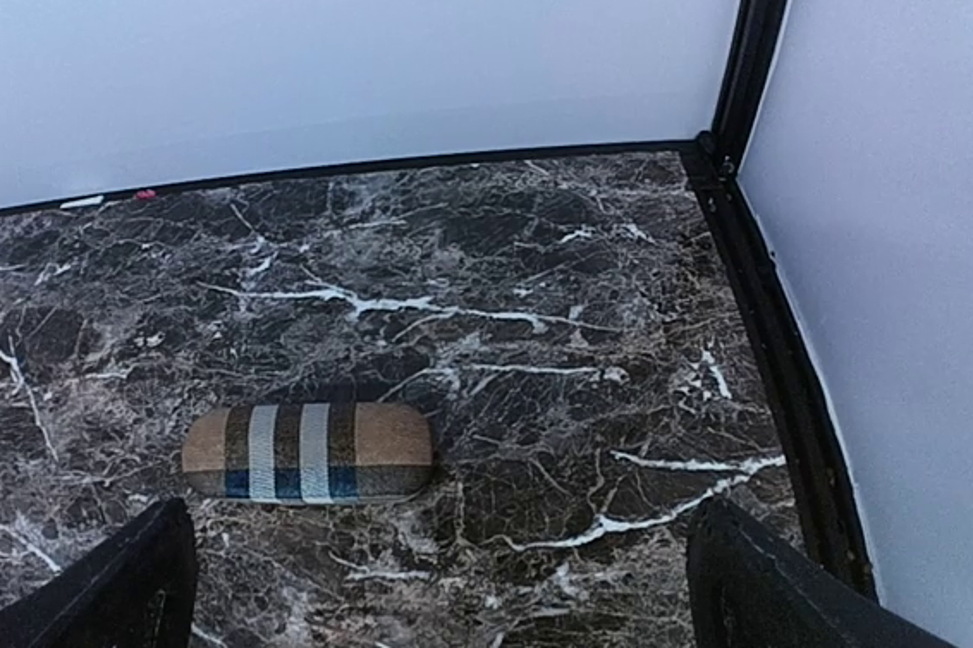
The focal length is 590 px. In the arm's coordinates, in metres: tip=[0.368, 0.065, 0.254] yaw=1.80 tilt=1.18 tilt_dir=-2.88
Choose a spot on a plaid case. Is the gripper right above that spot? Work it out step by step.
Plaid case: pixel (315, 452)
Going straight down, the gripper lands at: (478, 634)
Error right in the image ≈ -0.090 m
Error up in the image ≈ 0.101 m
Image right, in the arm's axes = (cos(yaw), sin(yaw)) = (cos(1.80), sin(1.80)) = (-0.227, 0.974)
Image up, in the arm's axes = (-sin(yaw), cos(yaw)) = (-0.974, -0.227)
Move = error right × image right + error up × image up = -0.090 × (-0.227, 0.974) + 0.101 × (-0.974, -0.227) = (-0.078, -0.111) m
Target = tip + move = (0.368, 0.065) + (-0.078, -0.111) = (0.290, -0.046) m
Distance to move = √((-0.078)² + (-0.111)²) = 0.136 m
Lined up (within 0.02 m)? 0.136 ≥ 0.02, so no
